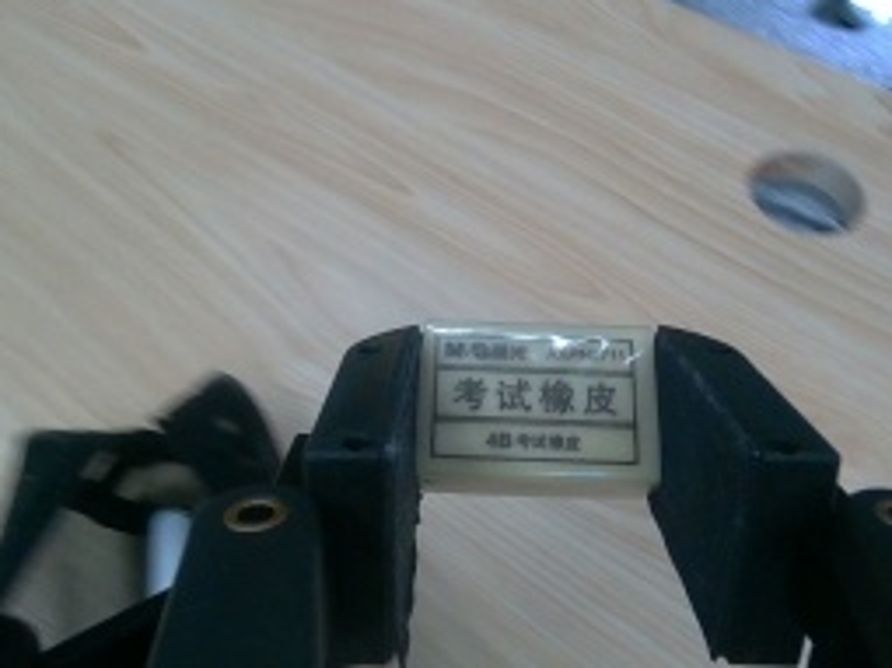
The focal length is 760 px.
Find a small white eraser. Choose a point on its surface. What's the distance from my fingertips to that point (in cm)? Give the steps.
Where the fingertips would meet: at (520, 404), depth: about 11.2 cm
Small white eraser: at (536, 421), depth: about 9.7 cm
Forward = object depth - fingertip depth = 9.7 - 11.2 = -1.5 cm
Right of the fingertips: about 0.1 cm
Down from the fingertips: about 0.1 cm
Straight-line distance = sqrt(forward^2 + right^2 + down^2) = sqrt((-1.5)^2 + 0.1^2 + 0.1^2) = 1.5 cm
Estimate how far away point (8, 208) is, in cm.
33.7
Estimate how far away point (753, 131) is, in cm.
35.4
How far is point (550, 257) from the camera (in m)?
0.317
